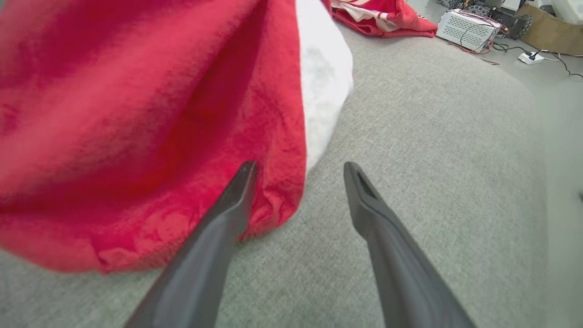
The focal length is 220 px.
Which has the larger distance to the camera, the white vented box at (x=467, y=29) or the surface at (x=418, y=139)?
white vented box at (x=467, y=29)

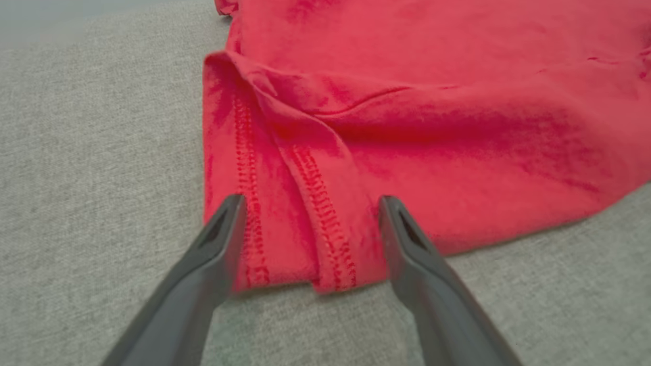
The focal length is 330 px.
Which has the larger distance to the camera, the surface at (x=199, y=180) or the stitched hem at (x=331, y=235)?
surface at (x=199, y=180)

